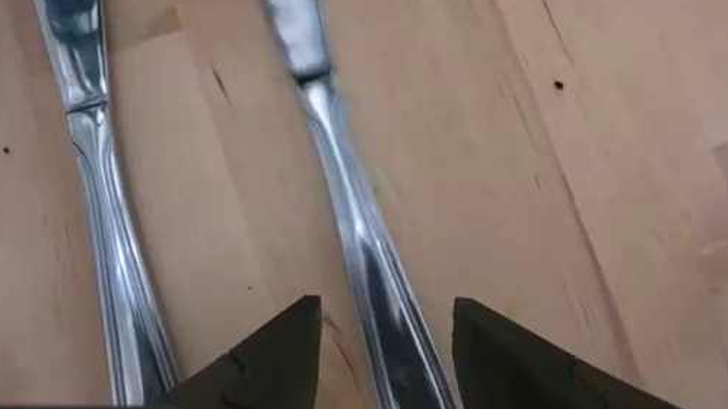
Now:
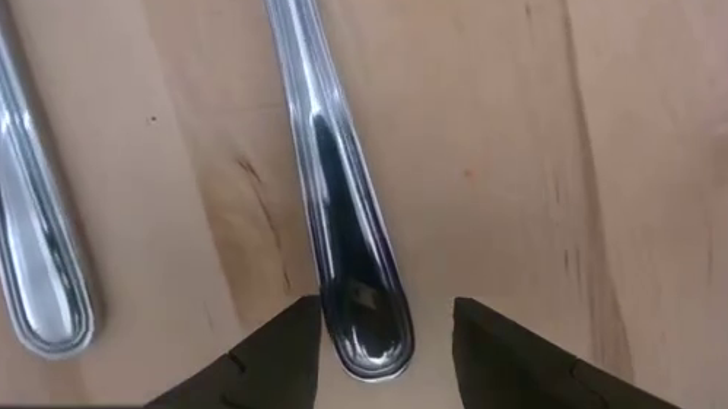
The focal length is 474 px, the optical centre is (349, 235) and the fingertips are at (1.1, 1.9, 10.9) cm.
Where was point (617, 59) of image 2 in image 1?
[610, 207]
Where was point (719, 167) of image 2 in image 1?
[710, 282]
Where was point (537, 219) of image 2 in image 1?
[574, 346]
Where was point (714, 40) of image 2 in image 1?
[680, 187]
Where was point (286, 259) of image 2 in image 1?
[364, 395]
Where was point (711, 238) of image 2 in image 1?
[722, 345]
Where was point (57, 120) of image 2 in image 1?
[168, 285]
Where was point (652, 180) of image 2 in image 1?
[661, 300]
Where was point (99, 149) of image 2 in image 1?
[204, 314]
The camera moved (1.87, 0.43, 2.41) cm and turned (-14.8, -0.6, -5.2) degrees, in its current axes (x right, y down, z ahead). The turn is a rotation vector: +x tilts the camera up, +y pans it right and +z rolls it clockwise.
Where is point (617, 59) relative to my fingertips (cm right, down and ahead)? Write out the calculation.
Match in image 1: (610, 207)
Lens distortion: small
With the camera's turn undone = (610, 207) rotated by (14.8, 0.6, 5.2) degrees = (635, 105)
Parallax in y = 105 - 59 = 46 px
Pixels from centre = 105 - 235 = -130 px
Depth = (focal length * move down - pixels from centre * move ahead) / parallax = (474 * 0.43 - (-130) * 2.41) / 46 = (203.82 - (-313.3)) / 46 = 517.12 / 46 = 11.2 cm
Right of the camera = (x - centre x) * depth / focal length = (617 - 349) * 11.2 / 474 = 6.3 cm
Down from the camera = (y - centre y) * depth / focal length = (59 - 235) * 11.2 / 474 = -4.2 cm
From the fingertips = (right, down, depth) - fingertips = (6.3, -4.2, 11.2) - (1.1, 1.9, 10.9) = (5.2, -6.1, 0.3) cm
Would closing now pinch that exact spot? no
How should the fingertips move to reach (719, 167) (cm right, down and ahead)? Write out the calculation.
Match in image 1: (710, 282)
Lens distortion: small, but the parallax is too slight for a reliable depth
Depth by eye ≈ 11.2 cm
Right of the camera ≈ 8.9 cm
Down from the camera ≈ -1.6 cm
From the fingertips = (right, down, depth) - fingertips = (8.9, -1.6, 11.2) - (1.1, 1.9, 10.9) = (7.8, -3.5, 0.3) cm
Would closing now pinch that exact spot? no
